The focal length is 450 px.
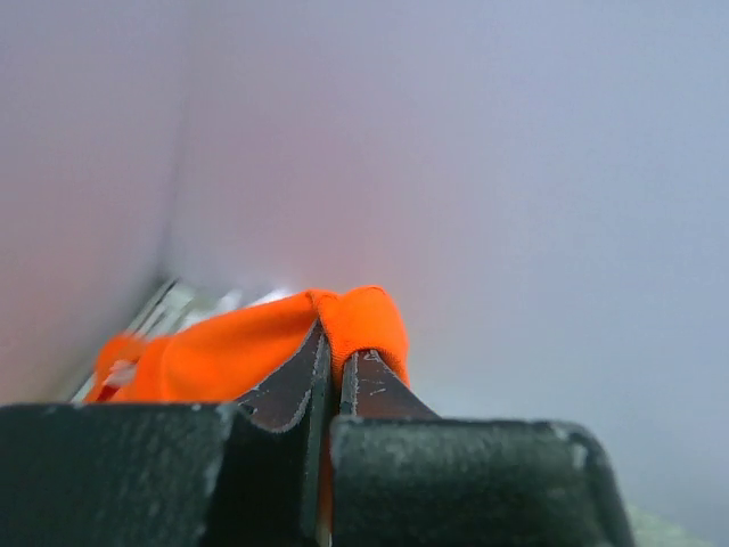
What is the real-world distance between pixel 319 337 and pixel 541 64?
311 mm

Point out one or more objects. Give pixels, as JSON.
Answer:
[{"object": "orange cloth", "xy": [228, 348]}]

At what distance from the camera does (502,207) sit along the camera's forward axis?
42.7 cm

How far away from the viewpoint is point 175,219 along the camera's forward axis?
0.566m

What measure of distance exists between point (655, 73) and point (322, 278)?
395 millimetres

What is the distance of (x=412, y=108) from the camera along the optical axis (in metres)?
0.386

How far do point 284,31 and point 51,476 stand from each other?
0.410 metres

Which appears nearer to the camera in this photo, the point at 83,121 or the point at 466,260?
the point at 83,121

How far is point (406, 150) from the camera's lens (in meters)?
0.417

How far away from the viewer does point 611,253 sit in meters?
0.426

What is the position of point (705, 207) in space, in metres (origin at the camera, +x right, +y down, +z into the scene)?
(0.288, -0.058, 0.371)

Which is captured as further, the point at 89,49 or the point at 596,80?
the point at 596,80

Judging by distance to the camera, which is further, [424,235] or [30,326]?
[424,235]

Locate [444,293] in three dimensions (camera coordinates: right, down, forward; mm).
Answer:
(97, 20, 527)

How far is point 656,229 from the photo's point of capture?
39.7 centimetres

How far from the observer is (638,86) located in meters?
0.325

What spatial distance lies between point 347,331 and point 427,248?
14.70 inches

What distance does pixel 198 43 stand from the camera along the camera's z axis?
0.400m
